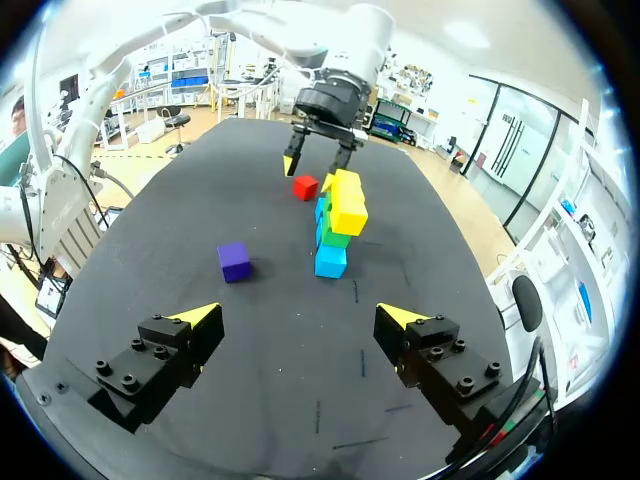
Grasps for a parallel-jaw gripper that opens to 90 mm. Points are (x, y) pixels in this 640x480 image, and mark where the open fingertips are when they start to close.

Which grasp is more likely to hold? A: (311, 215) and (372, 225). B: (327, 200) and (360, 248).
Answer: A

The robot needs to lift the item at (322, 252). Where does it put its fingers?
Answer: [[313, 210], [369, 219]]

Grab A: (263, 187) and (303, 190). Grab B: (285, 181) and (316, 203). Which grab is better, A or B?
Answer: B

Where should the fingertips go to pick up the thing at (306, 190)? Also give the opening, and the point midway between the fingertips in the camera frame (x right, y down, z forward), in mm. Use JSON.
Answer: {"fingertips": [[285, 189], [323, 192]], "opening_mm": 68, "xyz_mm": [-3, -73, 363]}

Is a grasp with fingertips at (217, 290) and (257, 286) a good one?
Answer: No

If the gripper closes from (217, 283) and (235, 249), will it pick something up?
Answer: Yes

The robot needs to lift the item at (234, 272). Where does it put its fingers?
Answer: [[212, 271], [256, 261]]

